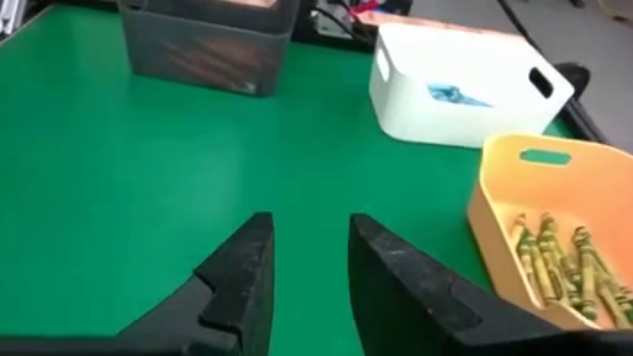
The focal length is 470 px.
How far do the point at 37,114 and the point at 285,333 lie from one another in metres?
0.334

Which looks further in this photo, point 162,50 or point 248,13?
point 248,13

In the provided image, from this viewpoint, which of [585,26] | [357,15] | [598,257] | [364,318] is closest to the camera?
[364,318]

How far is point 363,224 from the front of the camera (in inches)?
3.99

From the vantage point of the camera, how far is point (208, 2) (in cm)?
60.2

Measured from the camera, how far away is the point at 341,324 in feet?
1.102

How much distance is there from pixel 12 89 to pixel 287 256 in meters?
0.353

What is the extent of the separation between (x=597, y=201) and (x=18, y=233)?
490 mm

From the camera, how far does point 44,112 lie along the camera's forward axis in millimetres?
452

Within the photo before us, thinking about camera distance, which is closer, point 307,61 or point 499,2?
point 307,61

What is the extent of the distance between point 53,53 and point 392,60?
404 mm

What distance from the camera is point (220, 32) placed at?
0.490m

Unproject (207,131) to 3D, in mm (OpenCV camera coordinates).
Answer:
(-113, -48, 478)

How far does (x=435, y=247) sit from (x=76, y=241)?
0.289 meters

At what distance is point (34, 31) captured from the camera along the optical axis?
0.579m

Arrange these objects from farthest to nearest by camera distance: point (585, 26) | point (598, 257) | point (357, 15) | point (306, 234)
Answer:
point (585, 26) > point (357, 15) > point (598, 257) > point (306, 234)

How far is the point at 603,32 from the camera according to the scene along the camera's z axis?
136.42 inches

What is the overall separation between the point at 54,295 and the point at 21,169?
14.2 centimetres

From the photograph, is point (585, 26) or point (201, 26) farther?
point (585, 26)

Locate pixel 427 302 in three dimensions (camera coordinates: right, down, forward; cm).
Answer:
(1.6, 1.8, 7.0)

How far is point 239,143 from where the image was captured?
18.62 inches

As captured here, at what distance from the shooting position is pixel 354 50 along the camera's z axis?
0.688m

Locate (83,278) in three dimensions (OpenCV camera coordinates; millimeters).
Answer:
(-164, 71, 321)
